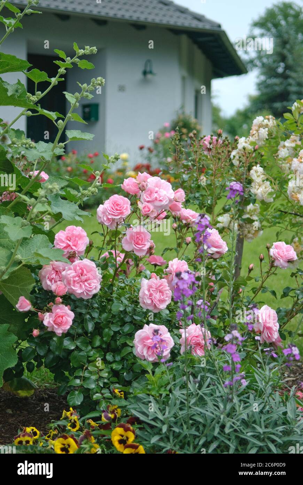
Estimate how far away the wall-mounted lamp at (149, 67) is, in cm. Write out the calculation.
Edge pixels: (148, 59), (148, 78)
True size ≈ 38.5 cm
Size in pixels = 78 - 59 = 19 px
Focal length ≈ 520 px
Distance from the camera = focal length · true size / size in pixels = 520 · 38.5 / 19 = 1053.7 cm
